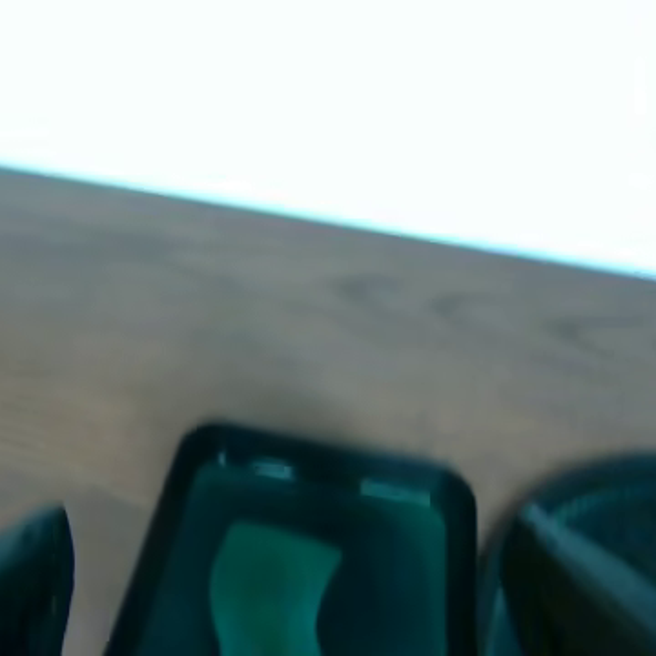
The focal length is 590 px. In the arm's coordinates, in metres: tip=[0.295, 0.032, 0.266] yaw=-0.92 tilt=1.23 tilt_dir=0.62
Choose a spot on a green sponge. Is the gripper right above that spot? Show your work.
Green sponge: pixel (274, 580)
Going straight down, the gripper lands: below the image
Gap right in the image ≈ 0.013 m
Gap up in the image ≈ 0.090 m
Image right, in the arm's axes = (cos(yaw), sin(yaw)) = (cos(-0.92), sin(-0.92)) = (0.606, -0.796)
Image up, in the arm's axes = (-sin(yaw), cos(yaw)) = (0.796, 0.606)
Move = gap right × image right + gap up × image up = 0.013 × (0.606, -0.796) + 0.090 × (0.796, 0.606) = (0.080, 0.044) m
Target = tip + move = (0.295, 0.032) + (0.080, 0.044) = (0.375, 0.076) m
Distance to move = √(0.080² + 0.044²) = 0.091 m
Lined up (within 0.02 m)? 0.091 ≥ 0.02, so no
